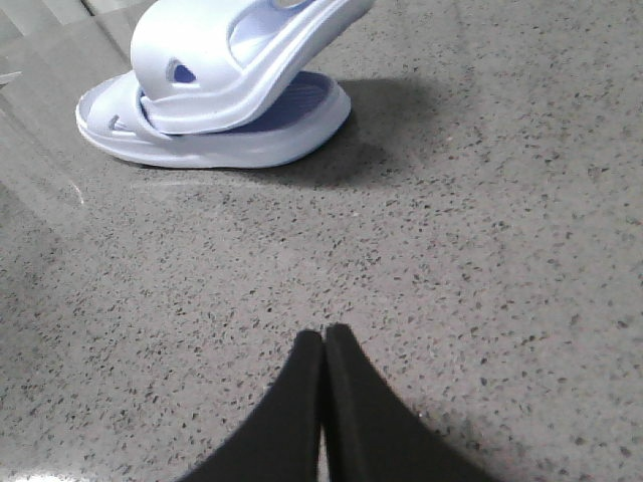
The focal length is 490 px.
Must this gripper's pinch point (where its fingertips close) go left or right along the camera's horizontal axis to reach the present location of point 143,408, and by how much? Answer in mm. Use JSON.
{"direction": "left", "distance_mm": 78}

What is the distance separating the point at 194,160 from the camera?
332mm

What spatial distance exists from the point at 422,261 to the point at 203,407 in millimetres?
107

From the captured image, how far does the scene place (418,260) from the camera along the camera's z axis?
20.7 cm

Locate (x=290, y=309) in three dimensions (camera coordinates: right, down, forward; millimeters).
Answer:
(-15, 35, 216)

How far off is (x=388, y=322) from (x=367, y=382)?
0.11m

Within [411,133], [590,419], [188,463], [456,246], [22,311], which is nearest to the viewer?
[590,419]

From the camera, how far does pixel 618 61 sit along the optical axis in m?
0.25

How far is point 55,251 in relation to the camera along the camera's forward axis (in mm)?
334

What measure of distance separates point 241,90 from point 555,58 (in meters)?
0.17

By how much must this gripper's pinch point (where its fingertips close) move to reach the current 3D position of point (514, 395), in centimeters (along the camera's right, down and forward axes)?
(5.9, 2.0, 3.8)

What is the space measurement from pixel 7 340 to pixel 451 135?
27.3 centimetres

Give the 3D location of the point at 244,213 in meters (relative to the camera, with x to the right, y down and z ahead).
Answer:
(-0.046, -0.010, 0.281)

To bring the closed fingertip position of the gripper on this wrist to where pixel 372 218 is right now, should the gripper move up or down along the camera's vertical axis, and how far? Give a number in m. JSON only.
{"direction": "up", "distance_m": 0.038}

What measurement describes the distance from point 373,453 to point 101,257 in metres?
0.28

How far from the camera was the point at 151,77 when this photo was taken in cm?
27.0

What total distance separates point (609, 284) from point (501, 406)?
5.7 cm

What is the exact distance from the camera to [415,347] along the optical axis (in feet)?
0.59

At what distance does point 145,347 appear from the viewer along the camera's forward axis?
23.5 centimetres

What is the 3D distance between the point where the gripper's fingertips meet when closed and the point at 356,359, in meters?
0.02

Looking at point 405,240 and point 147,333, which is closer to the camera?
point 405,240

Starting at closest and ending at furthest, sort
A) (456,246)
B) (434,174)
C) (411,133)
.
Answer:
(456,246) < (434,174) < (411,133)

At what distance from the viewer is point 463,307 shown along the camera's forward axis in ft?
0.60

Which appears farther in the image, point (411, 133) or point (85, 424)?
point (411, 133)

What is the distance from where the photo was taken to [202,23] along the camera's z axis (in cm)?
23.4

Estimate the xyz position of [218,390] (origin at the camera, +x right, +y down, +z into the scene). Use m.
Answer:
(-0.043, 0.065, 0.201)

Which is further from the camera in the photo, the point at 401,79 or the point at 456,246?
the point at 401,79
